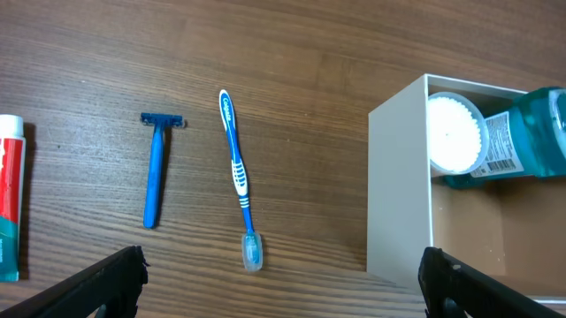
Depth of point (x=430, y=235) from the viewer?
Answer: Point (x=430, y=235) sits about 21.7 centimetres away.
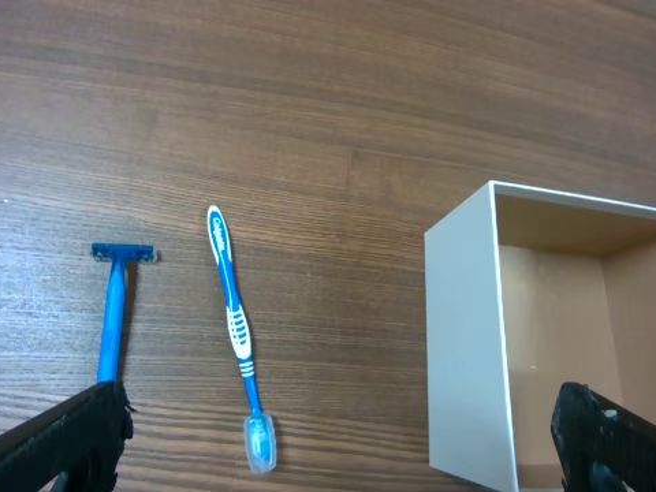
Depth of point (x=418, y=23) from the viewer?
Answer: Point (x=418, y=23) sits about 45.6 centimetres away.
